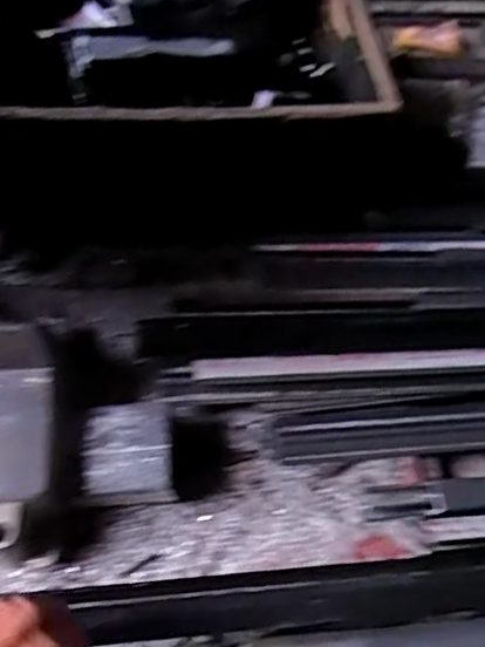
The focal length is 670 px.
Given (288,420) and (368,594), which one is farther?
(288,420)

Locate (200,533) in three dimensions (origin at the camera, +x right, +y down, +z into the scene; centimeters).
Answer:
(-3.6, 18.3, 58.7)

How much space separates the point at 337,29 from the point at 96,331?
456mm

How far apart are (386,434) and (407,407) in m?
0.03

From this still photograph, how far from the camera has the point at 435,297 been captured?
27.77 inches

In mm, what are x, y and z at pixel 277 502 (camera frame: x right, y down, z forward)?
(31, 162, 608)

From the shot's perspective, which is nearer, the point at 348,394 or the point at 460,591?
the point at 460,591

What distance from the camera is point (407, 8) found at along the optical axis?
1012mm

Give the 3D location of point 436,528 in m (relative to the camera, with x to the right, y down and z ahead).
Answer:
(0.168, 0.177, 0.581)

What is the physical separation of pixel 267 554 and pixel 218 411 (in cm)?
13.3

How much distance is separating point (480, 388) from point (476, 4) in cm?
71.1

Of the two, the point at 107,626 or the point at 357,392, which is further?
the point at 357,392

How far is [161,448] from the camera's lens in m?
0.56

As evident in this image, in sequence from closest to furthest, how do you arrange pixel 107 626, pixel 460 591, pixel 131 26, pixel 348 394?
pixel 107 626
pixel 460 591
pixel 348 394
pixel 131 26

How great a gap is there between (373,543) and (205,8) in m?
0.57

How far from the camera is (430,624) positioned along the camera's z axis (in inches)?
22.06

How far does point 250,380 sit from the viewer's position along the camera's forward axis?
619 millimetres

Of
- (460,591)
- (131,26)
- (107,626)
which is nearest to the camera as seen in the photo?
(107,626)

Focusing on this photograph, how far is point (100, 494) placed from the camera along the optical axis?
557 millimetres

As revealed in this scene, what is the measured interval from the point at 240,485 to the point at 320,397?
110 mm

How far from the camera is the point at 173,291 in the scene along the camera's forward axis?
2.308 feet

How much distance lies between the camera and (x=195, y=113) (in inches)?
23.98

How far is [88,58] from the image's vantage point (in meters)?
0.62
